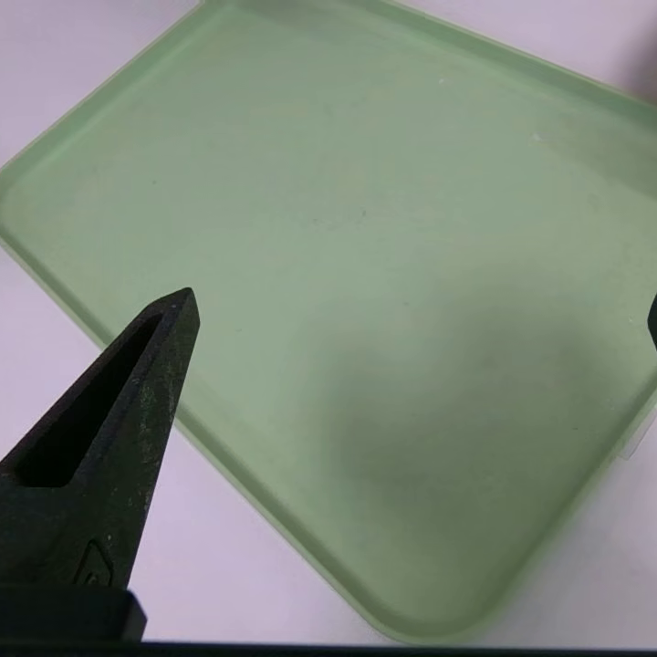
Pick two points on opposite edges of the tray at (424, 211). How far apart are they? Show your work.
True size ~ 27.2 cm
Edges: (196, 442), (567, 71)
Apparent size = sqrt((567 - 196)**2 + (442 - 71)**2) = 525 px
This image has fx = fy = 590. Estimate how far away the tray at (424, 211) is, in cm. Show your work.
Distance = focal length * true size / apparent size = 590 * 27.2 / 525 = 30.6 cm
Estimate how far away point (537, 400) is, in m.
0.248
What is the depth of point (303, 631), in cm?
22.7
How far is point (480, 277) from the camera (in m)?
0.280
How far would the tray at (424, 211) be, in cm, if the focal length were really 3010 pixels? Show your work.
Distance = focal length * true size / apparent size = 3010 * 27.2 / 525 = 155.9 cm
